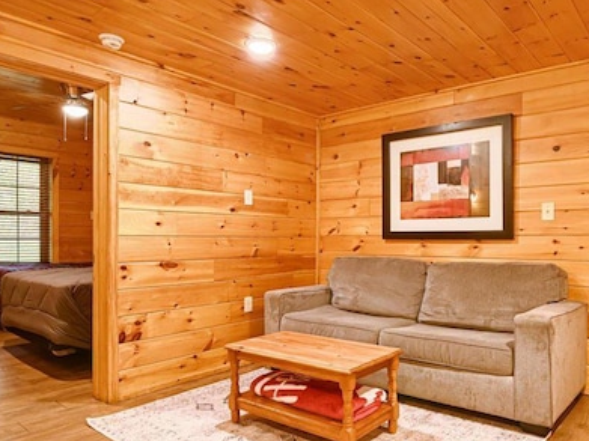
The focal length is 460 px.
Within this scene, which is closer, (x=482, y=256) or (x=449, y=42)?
(x=449, y=42)

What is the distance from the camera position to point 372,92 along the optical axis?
3.70 m

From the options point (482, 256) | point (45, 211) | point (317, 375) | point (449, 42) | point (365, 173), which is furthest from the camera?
point (45, 211)

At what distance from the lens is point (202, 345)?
3487 mm

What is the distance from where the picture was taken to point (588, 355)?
9.13 feet

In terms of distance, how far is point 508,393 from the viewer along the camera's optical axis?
233 cm

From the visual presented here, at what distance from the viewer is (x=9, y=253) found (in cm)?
629

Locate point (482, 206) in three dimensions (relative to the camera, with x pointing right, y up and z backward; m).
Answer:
(1.40, 0.10, -3.29)

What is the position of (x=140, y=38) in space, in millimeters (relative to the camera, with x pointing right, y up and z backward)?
(-880, 1061, -2861)

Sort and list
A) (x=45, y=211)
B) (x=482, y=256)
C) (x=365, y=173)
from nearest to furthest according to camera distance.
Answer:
(x=482, y=256) → (x=365, y=173) → (x=45, y=211)

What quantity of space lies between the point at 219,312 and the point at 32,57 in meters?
1.99

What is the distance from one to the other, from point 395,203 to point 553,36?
1699 millimetres

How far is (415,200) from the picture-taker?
3690 millimetres

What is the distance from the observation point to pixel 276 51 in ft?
9.77

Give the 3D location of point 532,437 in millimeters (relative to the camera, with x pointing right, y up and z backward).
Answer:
(1235, -1126, -2244)

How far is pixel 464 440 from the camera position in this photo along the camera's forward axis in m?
2.25

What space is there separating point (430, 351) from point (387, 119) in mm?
2110

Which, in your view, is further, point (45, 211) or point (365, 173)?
point (45, 211)

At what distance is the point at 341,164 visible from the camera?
4.28m

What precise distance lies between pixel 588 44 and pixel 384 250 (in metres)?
2.09

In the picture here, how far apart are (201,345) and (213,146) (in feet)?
4.88

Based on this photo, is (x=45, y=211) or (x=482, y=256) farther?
(x=45, y=211)

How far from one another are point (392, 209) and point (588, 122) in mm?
1575
